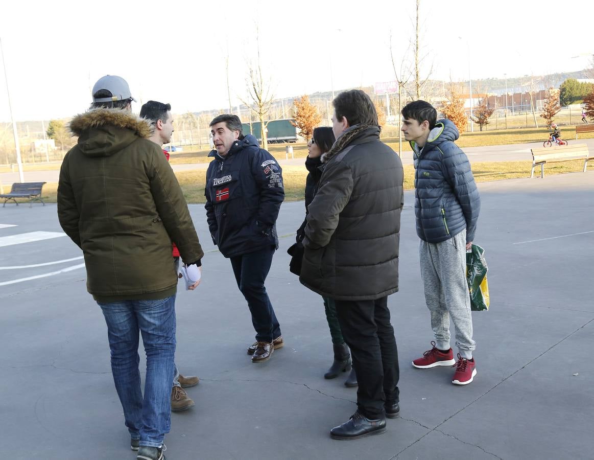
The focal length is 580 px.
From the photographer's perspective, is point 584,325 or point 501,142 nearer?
point 584,325

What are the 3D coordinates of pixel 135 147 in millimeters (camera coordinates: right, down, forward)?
(-817, -414, 2924)

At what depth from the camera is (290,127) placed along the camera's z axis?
5891 cm

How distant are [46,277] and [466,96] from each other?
68.5 m

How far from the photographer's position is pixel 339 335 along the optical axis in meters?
4.16

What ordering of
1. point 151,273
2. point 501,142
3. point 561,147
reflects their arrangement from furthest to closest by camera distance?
point 501,142
point 561,147
point 151,273

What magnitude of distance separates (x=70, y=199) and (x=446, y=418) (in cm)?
245

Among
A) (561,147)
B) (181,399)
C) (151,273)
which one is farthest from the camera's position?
(561,147)

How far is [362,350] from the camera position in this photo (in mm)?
3254

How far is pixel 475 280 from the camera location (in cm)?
410

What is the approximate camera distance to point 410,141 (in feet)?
13.2

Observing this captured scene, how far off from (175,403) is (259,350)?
96 centimetres

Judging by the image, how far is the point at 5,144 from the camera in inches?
2474

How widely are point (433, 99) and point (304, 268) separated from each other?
5120 centimetres

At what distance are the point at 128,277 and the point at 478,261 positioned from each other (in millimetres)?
2414

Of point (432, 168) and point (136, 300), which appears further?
point (432, 168)

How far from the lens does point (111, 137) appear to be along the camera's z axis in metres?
2.88

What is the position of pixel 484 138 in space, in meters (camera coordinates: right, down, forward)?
(12.50, -6.06, 38.53)

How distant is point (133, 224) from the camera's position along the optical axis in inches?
116

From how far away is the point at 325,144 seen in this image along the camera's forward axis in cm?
388

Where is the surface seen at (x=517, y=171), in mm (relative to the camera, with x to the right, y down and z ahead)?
(6418, -1705, 16891)

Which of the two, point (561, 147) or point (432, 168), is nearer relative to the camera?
point (432, 168)

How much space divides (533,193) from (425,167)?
9.27 m
